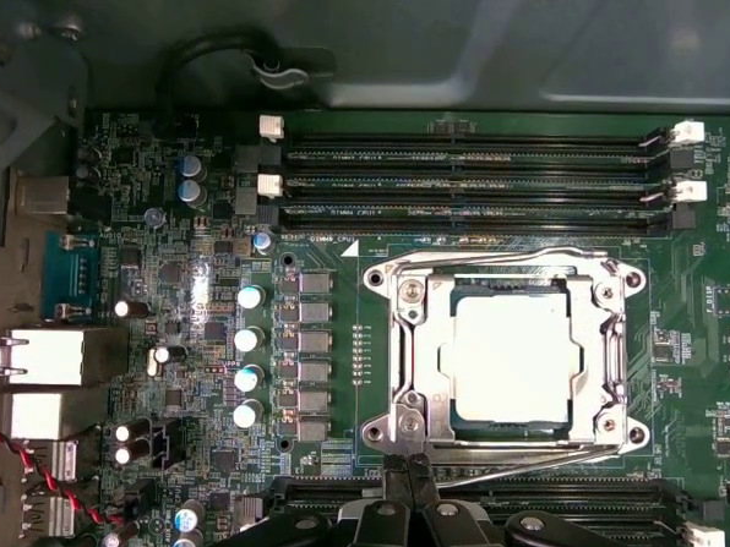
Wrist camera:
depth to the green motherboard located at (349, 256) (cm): 17.7
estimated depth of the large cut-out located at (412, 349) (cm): 17.0
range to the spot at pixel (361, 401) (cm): 17.3
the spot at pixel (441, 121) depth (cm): 18.0
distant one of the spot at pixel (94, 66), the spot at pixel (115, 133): spot at pixel (115, 133)
